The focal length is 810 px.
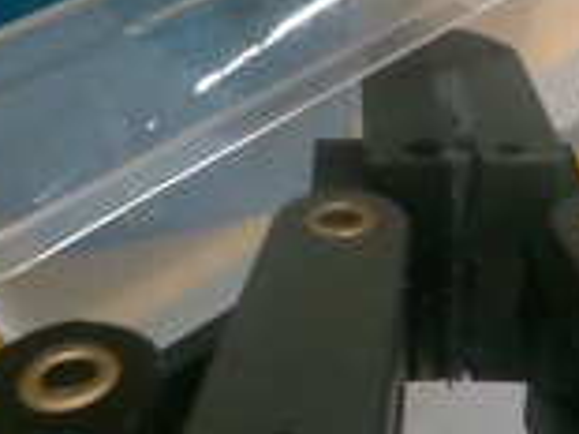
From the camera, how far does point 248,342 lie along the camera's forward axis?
0.223 feet

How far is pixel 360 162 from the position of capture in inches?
3.94

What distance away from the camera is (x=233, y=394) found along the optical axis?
6.3 cm

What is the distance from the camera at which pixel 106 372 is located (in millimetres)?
67

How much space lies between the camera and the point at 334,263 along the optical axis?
7.8cm

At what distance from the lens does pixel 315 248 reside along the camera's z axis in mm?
80

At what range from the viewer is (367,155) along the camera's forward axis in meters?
0.096

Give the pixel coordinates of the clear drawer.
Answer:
(237, 72)
